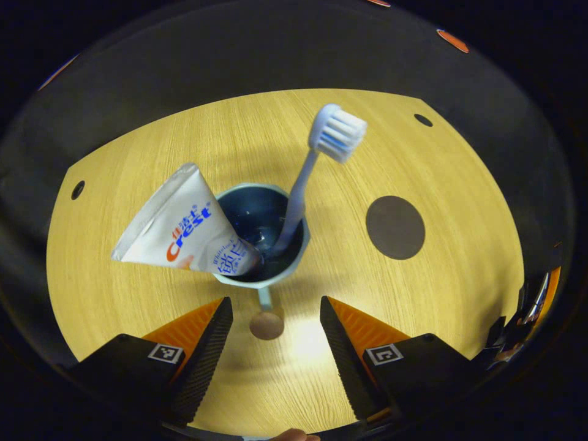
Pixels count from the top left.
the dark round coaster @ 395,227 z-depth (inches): 9.8
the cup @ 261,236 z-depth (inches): 8.9
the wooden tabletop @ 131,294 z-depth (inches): 7.6
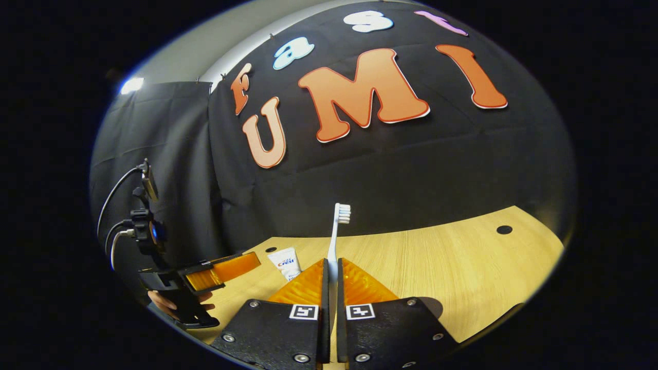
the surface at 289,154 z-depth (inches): 25.2
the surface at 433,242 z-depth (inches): 15.1
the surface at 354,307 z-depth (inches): 2.5
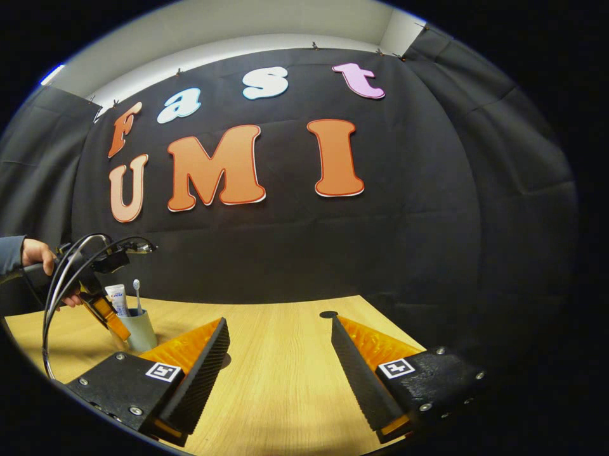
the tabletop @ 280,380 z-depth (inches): 9.1
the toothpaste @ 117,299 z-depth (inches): 9.6
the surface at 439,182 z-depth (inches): 24.4
